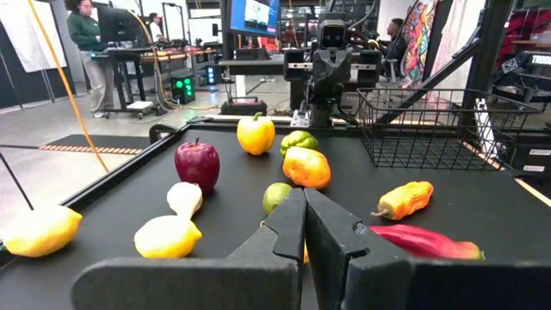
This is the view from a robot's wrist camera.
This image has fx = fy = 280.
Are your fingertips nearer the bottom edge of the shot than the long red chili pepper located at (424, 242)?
No
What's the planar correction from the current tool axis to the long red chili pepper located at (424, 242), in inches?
Right: 6.0 inches; down: 5.5 inches
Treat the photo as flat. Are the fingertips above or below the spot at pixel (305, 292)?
Above
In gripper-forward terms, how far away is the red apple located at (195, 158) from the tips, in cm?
31.3 centimeters
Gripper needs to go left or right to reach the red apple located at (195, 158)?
Left
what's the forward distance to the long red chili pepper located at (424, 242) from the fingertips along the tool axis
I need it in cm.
16.5 centimeters
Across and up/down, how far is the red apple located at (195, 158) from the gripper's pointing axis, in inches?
Left: 5.5 inches; down: 3.8 inches
